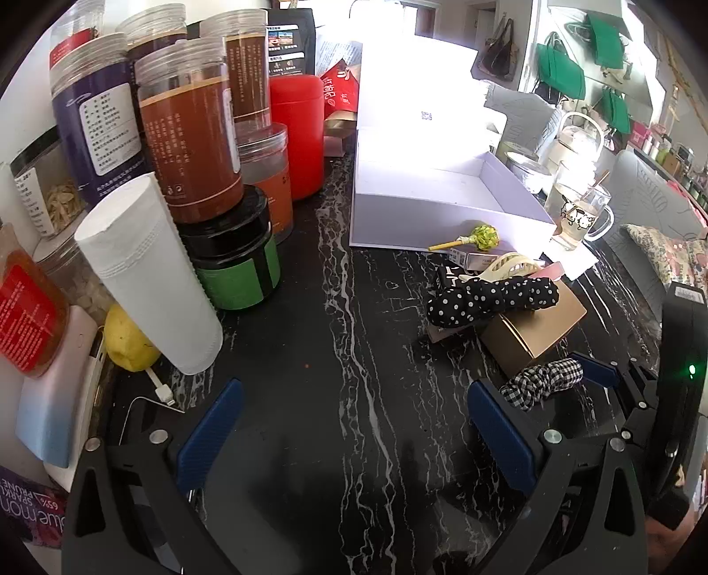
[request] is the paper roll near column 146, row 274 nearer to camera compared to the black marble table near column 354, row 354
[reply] yes
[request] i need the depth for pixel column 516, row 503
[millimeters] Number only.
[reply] 117
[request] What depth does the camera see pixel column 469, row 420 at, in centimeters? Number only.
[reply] 15.9
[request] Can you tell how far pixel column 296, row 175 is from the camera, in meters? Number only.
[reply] 0.281
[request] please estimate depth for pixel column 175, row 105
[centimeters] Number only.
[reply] 9.2
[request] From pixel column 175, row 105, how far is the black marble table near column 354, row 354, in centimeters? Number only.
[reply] 19.5
